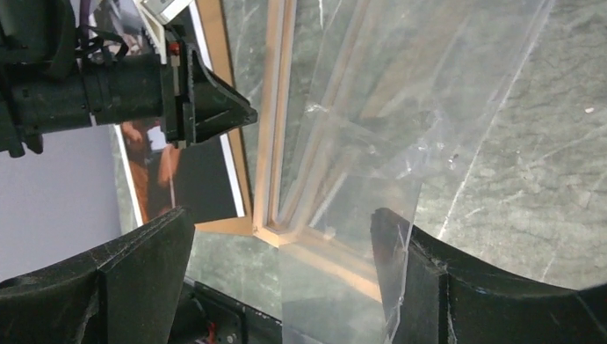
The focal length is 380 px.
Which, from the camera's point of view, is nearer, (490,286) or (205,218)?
(490,286)

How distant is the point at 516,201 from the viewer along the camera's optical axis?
27.8cm

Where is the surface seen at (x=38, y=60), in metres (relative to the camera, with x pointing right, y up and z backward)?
(-0.192, 0.081, -0.270)

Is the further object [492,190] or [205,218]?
[205,218]

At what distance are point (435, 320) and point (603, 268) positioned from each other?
0.785 feet

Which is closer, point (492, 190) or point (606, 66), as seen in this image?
point (606, 66)

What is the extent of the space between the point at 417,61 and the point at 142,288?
0.275 metres

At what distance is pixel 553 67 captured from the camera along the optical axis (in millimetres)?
250

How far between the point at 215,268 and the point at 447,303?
0.505 metres

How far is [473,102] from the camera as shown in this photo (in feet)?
0.938

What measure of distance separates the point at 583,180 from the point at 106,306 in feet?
0.927

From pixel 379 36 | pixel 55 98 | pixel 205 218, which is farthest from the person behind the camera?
pixel 205 218

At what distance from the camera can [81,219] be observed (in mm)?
700

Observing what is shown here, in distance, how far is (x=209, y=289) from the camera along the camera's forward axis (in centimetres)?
56.3

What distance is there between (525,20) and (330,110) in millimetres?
174

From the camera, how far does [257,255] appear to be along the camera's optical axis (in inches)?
18.85

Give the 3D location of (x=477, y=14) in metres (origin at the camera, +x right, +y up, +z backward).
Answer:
(0.126, 0.114, -0.275)

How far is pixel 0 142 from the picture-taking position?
10.32 inches

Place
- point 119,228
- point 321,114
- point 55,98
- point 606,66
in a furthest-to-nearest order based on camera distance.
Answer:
1. point 119,228
2. point 321,114
3. point 55,98
4. point 606,66

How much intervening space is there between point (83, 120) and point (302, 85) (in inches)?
7.96

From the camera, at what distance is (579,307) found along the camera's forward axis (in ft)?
0.141

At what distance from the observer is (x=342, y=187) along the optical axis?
37.8cm

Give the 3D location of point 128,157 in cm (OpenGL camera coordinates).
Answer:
(-30.4, 2.6, -65.6)
